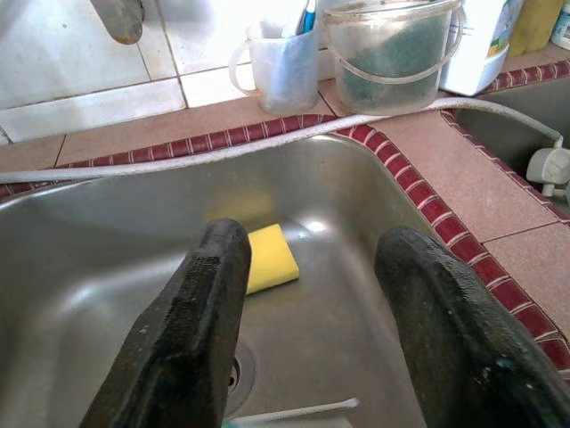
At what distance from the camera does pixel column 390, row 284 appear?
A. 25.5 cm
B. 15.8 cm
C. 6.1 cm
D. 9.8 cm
D
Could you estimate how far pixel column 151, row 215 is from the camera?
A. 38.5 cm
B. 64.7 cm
A
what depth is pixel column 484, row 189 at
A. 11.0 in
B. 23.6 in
A
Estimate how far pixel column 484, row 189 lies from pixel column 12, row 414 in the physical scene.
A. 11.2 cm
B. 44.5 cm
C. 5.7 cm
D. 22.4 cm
B
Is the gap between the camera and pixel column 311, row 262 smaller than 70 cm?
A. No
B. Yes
B
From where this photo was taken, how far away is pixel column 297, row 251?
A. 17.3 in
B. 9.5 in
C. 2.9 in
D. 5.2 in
A
